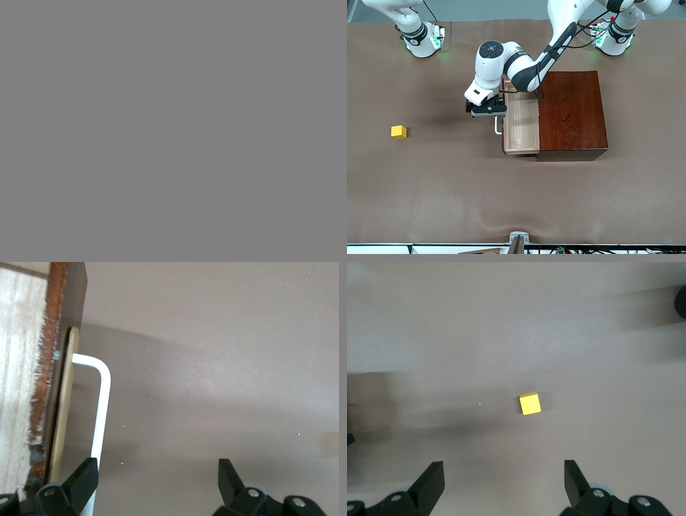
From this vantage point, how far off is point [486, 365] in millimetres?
589
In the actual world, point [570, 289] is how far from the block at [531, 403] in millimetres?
326
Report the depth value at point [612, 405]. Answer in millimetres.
591
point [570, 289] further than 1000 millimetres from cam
no
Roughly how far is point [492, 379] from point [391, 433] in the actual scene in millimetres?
361
